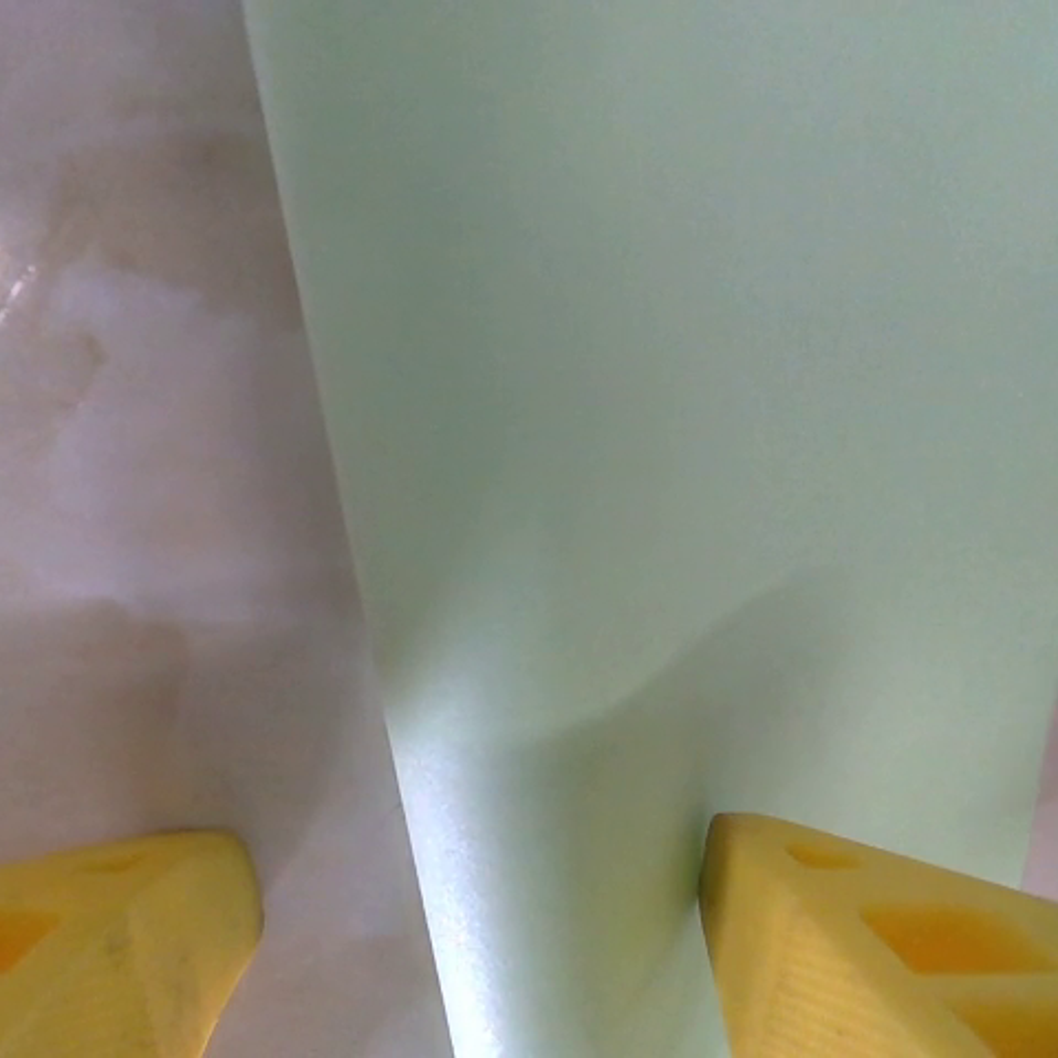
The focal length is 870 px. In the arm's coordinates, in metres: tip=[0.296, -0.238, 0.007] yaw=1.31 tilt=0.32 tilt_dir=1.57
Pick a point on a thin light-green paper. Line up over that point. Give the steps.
Thin light-green paper: at (719, 309)
Spot straight below the gripper: (460, 853)
Error right in the picture ≈ 0.024 m
Error up in the picture ≈ 0.056 m
Picture right, in the arm's axes = (cos(yaw), sin(yaw)) = (cos(1.31), sin(1.31)) = (0.258, 0.966)
Picture up, in the arm's axes = (-sin(yaw), cos(yaw)) = (-0.966, 0.258)
Move = error right × picture right + error up × picture up = 0.024 × (0.258, 0.966) + 0.056 × (-0.966, 0.258) = (-0.048, 0.038) m
Goal = tip + move = (0.296, -0.238) + (-0.048, 0.038) = (0.248, -0.200) m
Length of the move = √((-0.048)² + 0.038²) = 0.061 m
Already lined up (within 0.02 m)? 0.061 ≥ 0.02, so no
